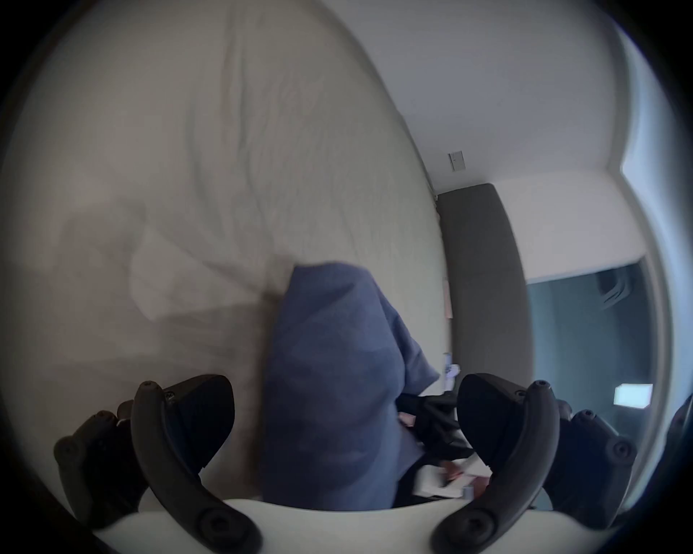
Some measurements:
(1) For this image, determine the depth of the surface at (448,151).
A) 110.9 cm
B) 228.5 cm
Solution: A)
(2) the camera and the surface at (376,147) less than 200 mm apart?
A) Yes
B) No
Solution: B)
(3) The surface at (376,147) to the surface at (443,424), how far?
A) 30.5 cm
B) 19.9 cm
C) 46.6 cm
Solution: C)
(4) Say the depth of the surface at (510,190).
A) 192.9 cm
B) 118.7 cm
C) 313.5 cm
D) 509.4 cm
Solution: B)
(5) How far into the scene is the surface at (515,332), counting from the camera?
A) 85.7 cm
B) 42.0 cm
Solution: A)
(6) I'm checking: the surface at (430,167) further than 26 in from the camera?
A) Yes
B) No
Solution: A)
